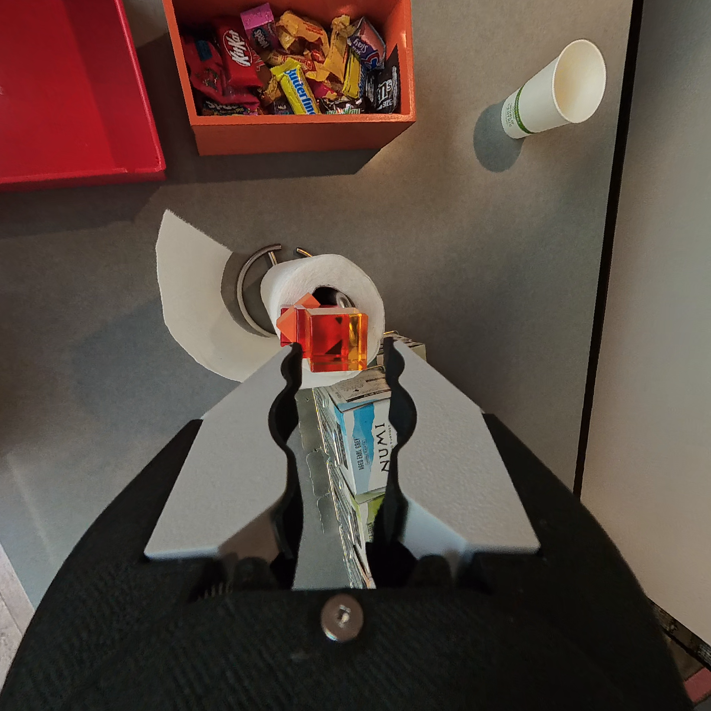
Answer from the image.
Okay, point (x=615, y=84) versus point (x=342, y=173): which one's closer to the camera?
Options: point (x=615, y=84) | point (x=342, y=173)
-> point (x=342, y=173)
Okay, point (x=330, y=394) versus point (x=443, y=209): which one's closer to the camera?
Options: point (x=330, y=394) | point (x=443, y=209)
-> point (x=330, y=394)
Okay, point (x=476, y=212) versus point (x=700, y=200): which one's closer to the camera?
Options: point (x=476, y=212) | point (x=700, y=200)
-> point (x=476, y=212)
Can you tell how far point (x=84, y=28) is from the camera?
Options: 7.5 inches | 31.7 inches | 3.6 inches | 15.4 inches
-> 15.4 inches
